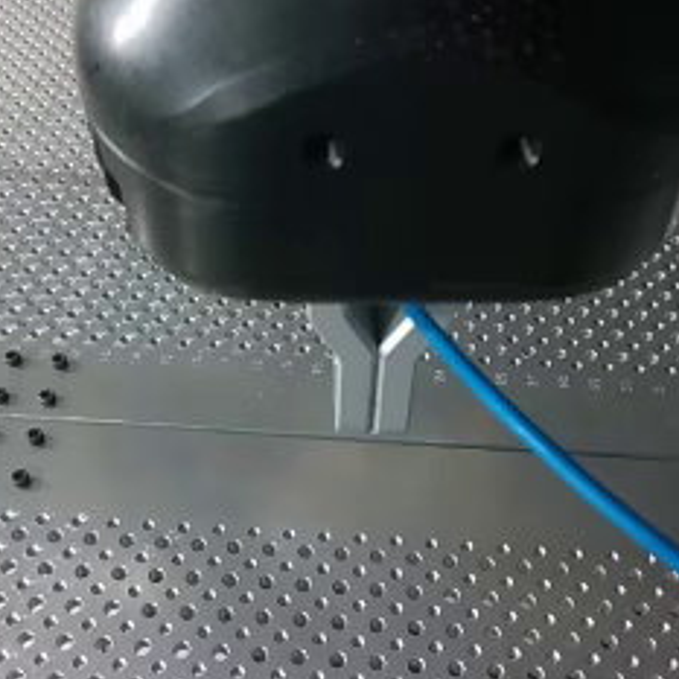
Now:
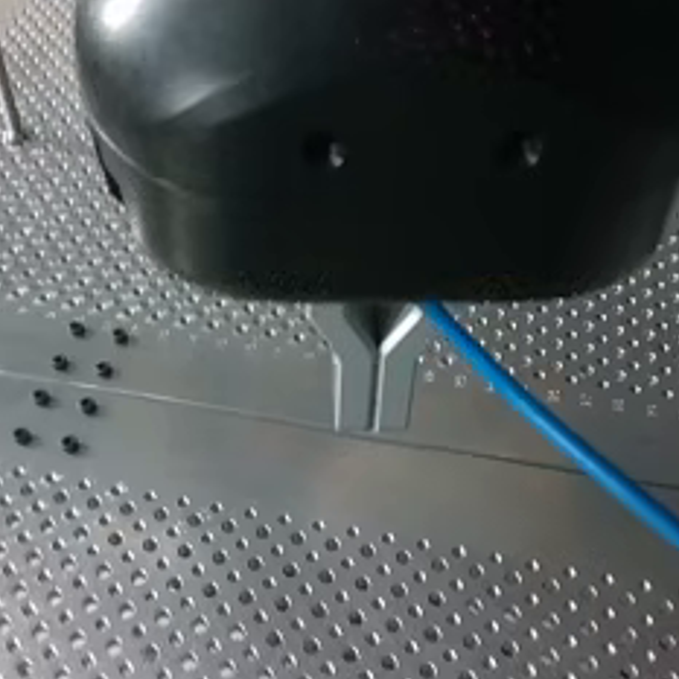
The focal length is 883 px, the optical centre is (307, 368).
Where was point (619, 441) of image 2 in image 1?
[570, 418]
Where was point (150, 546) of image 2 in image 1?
[119, 574]
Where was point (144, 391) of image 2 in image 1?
[93, 417]
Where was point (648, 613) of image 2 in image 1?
[619, 583]
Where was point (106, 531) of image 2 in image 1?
[71, 565]
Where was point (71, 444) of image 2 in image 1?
[22, 478]
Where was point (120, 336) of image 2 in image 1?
[60, 362]
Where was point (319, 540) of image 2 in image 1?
[291, 549]
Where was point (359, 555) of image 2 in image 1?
[334, 559]
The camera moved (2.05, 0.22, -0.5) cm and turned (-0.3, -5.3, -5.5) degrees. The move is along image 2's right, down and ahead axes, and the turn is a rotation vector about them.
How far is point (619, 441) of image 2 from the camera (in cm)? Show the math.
In image 1: (570, 418)
Lens distortion: small
With the camera's turn undone = (570, 418) rotated by (0.3, 5.3, 5.5) degrees = (655, 445)
Disparity in x = 655 - 619 = 36 px
Pixels from centre = 655 - 307 = 348 px
Depth = (focal length * move right - pixels from centre * move ahead) / disparity = (883 * 2.05 - 348 * (-0.5)) / 36 = (1810.15 - (-174)) / 36 = 1984.15 / 36 = 55.1 cm
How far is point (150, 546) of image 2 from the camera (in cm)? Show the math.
In image 1: (119, 574)
Lens distortion: small
With the camera's turn undone = (119, 574) rotated by (0.3, 5.3, 5.5) degrees = (185, 551)
Disparity in x = 185 - 150 = 35 px
Pixels from centre = 185 - 307 = -122 px
Depth = (focal length * move right - pixels from centre * move ahead) / disparity = (883 * 2.05 - (-122) * (-0.5)) / 35 = (1810.15 - 61) / 35 = 1749.15 / 35 = 50.0 cm
